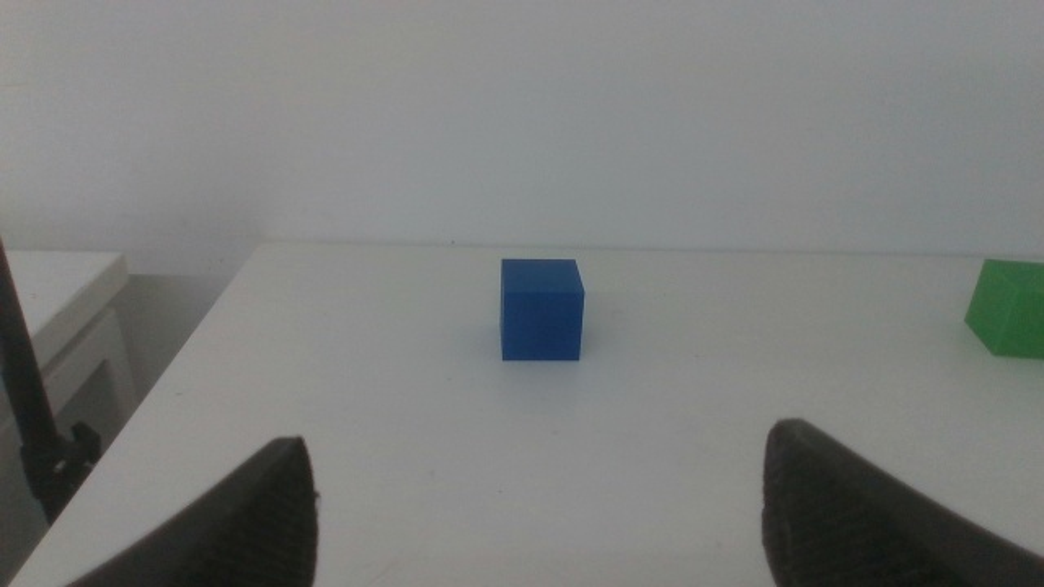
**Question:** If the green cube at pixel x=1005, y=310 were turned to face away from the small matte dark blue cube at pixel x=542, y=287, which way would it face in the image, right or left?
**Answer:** right

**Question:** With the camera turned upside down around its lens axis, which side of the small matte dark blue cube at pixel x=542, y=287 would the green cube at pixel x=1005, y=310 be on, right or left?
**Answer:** left

